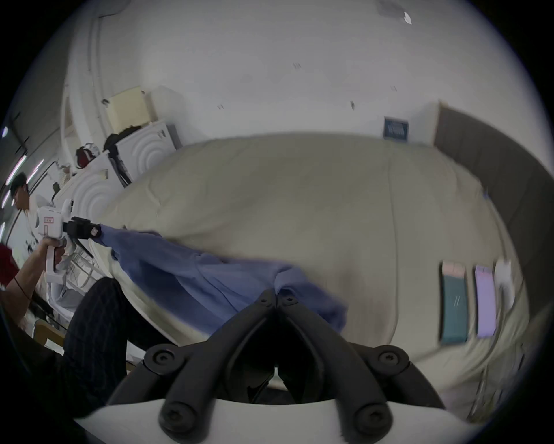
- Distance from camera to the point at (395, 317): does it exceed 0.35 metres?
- no
